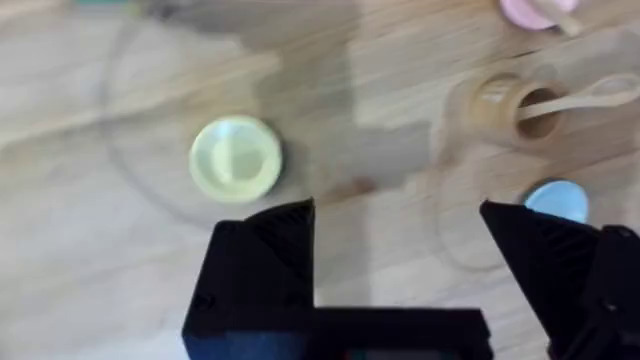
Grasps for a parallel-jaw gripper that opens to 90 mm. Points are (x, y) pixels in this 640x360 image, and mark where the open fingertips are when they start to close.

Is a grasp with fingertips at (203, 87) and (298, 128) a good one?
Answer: No

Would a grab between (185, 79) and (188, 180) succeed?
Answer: No

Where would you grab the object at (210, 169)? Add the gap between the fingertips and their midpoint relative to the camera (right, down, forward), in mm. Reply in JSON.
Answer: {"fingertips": [[188, 143], [283, 173]], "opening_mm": 90, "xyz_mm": [-74, -23, 337]}

